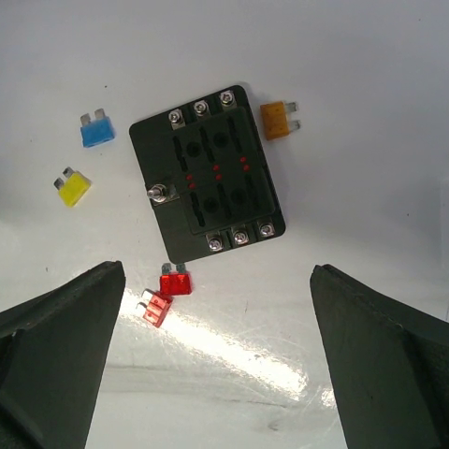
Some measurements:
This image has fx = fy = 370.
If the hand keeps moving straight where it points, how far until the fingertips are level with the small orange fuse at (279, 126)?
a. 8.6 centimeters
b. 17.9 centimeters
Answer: a. 8.6 centimeters
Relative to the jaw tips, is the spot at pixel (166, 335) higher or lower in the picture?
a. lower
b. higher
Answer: a. lower
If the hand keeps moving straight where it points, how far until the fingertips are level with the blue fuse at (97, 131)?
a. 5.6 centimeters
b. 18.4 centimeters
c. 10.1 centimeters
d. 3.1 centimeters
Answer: c. 10.1 centimeters
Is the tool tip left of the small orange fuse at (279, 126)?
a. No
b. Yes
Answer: b. Yes
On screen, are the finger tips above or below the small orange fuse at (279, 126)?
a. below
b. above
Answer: a. below
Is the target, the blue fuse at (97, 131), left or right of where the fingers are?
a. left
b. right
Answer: a. left
